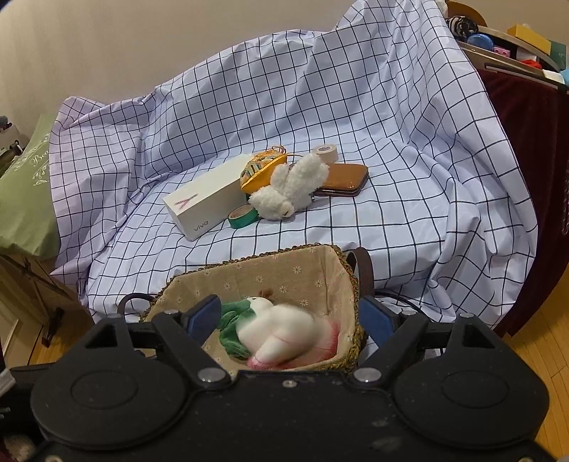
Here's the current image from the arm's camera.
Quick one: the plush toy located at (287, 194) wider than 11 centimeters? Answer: No.
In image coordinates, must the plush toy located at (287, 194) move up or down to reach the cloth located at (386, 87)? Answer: Up.
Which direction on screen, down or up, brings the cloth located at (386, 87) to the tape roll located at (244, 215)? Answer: Down.
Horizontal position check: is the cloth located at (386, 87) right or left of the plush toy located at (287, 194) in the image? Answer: Right.
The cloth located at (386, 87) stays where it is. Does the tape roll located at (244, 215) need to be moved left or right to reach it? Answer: Right.
